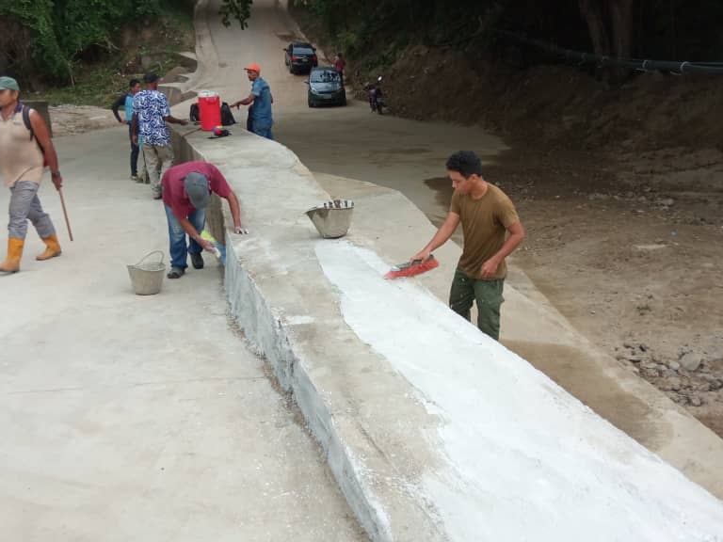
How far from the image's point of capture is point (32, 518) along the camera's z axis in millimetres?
3446

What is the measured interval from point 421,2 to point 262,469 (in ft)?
51.9

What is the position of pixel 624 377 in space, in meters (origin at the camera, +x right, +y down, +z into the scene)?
(2.15, 0.87, 6.35)

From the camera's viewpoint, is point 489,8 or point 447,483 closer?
point 447,483

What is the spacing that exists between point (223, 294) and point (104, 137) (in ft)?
48.3

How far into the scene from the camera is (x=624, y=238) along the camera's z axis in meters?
11.0

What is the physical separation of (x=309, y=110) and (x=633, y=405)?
24565 mm

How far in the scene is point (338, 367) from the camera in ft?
13.3

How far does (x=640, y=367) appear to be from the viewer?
724 cm

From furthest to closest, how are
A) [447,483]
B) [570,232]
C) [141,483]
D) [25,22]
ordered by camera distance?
[25,22]
[570,232]
[141,483]
[447,483]

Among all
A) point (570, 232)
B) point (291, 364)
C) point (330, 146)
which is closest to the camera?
point (291, 364)

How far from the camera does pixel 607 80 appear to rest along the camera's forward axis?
1959cm

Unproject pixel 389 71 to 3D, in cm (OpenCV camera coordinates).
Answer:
(114, -811, 3191)

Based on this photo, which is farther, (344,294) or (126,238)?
(126,238)

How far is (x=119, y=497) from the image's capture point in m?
3.59

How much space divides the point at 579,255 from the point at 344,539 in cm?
817

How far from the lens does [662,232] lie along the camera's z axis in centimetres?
1115

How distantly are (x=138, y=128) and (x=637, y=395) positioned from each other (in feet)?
25.1

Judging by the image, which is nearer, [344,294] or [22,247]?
[344,294]

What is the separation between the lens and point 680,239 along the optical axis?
10.8 meters

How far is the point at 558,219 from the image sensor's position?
12.4 m

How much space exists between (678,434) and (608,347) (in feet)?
7.54

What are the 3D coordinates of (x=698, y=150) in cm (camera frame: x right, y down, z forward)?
(661, -238, 1526)
